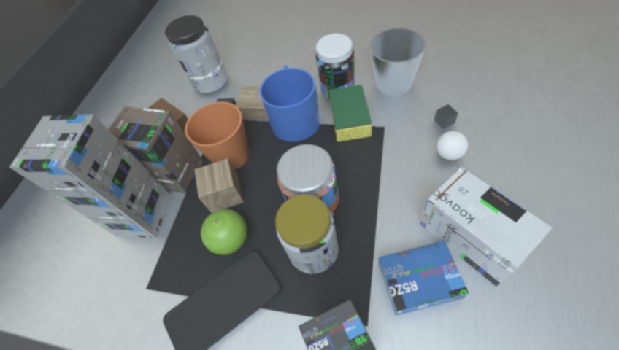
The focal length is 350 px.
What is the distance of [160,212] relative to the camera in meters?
0.528

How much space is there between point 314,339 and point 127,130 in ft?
1.276

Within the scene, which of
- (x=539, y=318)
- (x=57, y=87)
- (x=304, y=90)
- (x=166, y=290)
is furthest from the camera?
(x=57, y=87)

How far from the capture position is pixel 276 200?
1.713ft

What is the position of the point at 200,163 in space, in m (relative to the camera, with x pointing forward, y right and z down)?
(0.578, -0.182, -0.019)

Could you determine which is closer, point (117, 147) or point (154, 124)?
point (117, 147)

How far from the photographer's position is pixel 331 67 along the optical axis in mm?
556

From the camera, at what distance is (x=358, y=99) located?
562 mm

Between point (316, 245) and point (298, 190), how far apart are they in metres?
0.070

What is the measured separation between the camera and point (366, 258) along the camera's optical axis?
1.491ft

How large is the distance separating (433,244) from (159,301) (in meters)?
0.367

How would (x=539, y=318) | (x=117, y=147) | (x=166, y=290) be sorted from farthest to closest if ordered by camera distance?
(x=166, y=290)
(x=117, y=147)
(x=539, y=318)

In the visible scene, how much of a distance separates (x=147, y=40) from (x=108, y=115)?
235 mm

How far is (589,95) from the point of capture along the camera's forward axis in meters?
0.550

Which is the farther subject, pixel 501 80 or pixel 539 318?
pixel 501 80

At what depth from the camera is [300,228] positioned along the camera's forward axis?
1.244 feet

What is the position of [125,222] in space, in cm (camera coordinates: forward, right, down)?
(47.7, -25.4, 6.6)

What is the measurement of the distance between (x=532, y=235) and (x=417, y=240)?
0.434 ft

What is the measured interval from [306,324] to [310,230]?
139 mm

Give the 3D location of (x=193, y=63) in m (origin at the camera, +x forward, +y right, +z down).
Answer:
(0.613, -0.206, -0.199)

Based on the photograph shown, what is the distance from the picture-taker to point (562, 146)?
508mm

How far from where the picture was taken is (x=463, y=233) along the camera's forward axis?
0.397m
